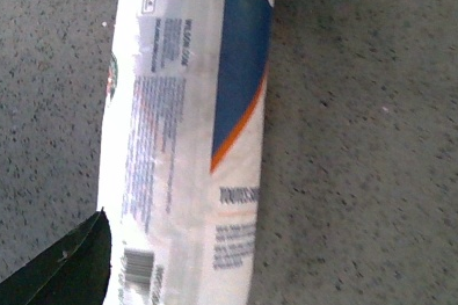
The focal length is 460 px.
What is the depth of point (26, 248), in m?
0.29
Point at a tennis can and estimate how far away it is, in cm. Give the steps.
Pixel: (189, 130)
Edges: (102, 124), (262, 137)
Size in pixels = sqrt((262 - 102)^2 + (137 - 124)^2) = 161 px
True size: about 7.1 cm
Depth = focal length * true size / size in pixels = 460 * 7.1 / 161 = 20.3 cm
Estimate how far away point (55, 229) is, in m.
0.28
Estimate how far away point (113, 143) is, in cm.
19.7
